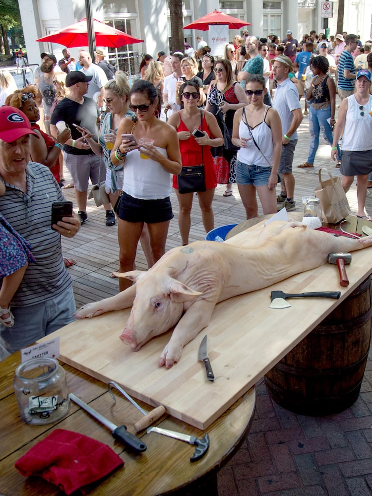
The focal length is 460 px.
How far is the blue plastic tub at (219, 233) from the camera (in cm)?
425.8
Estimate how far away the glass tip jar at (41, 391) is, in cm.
182.0
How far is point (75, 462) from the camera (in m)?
1.56
